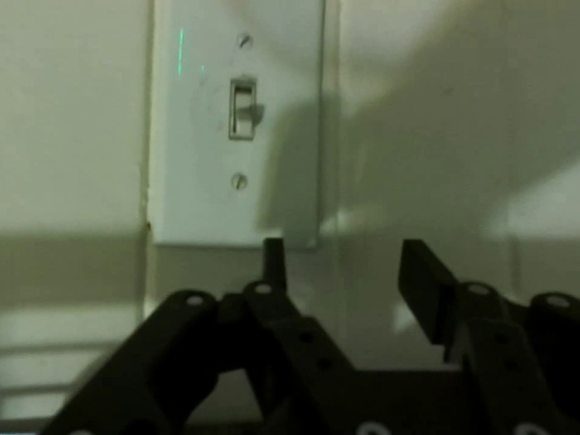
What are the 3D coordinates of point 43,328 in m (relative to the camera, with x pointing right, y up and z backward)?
(-0.098, -0.044, -0.170)

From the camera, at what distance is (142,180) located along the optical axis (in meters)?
0.18

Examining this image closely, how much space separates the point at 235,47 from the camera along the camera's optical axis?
0.19 metres

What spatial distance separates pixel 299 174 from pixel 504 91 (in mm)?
112

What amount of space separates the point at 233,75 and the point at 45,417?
0.521ft

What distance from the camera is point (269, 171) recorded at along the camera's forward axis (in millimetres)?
192

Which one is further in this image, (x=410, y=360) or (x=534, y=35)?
(x=534, y=35)

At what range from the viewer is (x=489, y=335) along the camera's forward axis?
0.10 meters

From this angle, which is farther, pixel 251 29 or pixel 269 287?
pixel 251 29

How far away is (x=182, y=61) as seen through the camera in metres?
0.19

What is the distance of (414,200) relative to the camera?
21.0cm

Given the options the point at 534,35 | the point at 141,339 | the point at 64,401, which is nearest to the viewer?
the point at 141,339

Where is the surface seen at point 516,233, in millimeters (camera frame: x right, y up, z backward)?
(108, -8, -221)

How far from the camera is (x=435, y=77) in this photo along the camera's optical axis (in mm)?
215

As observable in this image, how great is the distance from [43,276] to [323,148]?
129 millimetres

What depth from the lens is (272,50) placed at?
0.639 feet

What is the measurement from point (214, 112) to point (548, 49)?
171mm
